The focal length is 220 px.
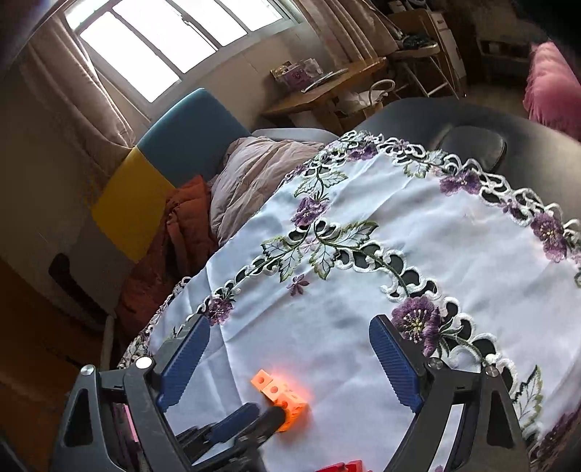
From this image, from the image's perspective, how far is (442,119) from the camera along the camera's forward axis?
0.277 meters

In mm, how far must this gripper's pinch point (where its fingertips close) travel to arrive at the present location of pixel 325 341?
99

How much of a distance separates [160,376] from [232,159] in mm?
673

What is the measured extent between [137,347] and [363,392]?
1.643 feet

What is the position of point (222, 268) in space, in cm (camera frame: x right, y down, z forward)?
(-11.7, 2.4, 38.1)

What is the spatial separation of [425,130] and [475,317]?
0.318 meters

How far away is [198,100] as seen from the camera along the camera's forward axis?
27.07 inches

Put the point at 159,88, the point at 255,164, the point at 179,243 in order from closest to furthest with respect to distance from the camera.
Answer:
the point at 255,164
the point at 179,243
the point at 159,88

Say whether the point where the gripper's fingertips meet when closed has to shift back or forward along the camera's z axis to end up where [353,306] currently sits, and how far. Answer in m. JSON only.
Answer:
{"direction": "forward", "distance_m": 0.082}

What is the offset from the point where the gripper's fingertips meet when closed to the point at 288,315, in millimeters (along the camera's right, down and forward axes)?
(-2, 34, 122)

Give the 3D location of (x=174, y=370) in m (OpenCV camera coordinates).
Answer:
(-0.044, 0.045, 0.070)

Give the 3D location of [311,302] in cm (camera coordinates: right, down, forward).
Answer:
(2.5, 5.4, 24.4)

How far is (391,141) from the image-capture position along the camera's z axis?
1.042ft

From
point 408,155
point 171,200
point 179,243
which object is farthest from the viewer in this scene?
point 171,200

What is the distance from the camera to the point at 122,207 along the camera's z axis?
722mm

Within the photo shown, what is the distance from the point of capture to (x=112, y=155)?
678mm

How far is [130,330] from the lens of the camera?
0.612 metres

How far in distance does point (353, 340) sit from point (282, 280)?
126 mm

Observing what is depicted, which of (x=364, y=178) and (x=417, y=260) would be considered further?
(x=364, y=178)

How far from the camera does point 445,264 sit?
0.175m

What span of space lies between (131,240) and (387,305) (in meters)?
0.958

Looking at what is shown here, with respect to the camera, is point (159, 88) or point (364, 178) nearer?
point (364, 178)

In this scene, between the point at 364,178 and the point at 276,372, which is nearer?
the point at 276,372

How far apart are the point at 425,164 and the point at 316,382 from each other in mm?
304

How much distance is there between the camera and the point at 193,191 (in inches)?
24.98

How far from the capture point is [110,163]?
0.698m

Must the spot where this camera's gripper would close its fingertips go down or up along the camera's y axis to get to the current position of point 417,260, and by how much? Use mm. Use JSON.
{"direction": "up", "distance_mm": 30}
